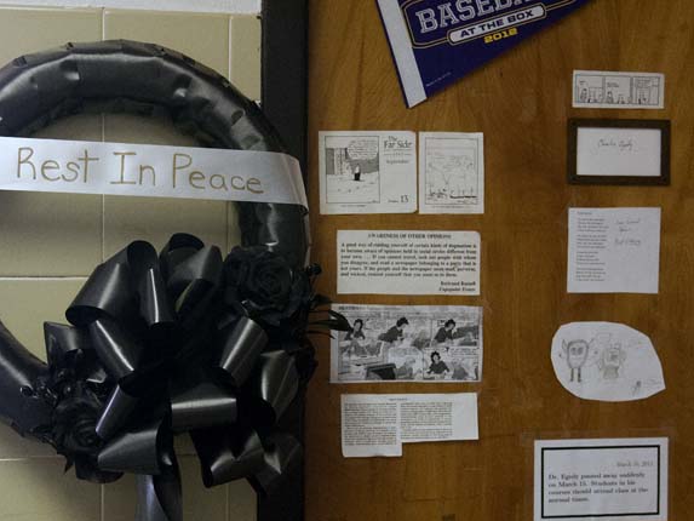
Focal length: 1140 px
**Question:** Determine the length of the newspaper clipping at x=408, y=344. Use m. Leave out the unit.
**Answer:** 0.21

**Question:** Before I do anything, I need to know how wide the handwritten note at x=613, y=250 is. Use m. Leave out the unit.
**Answer:** 0.13

**Question:** Please, the length of the pencil sketch of figure at x=606, y=361, in m? Leave out the unit.
**Answer:** 0.16

**Question:** Range to the printed paper notice at x=408, y=262, in m? Leave out the unit.
**Answer:** 1.54

**Question:** Regardless of distance from the camera, is the printed paper notice at x=408, y=262 or the framed picture bigger?
**Answer:** printed paper notice

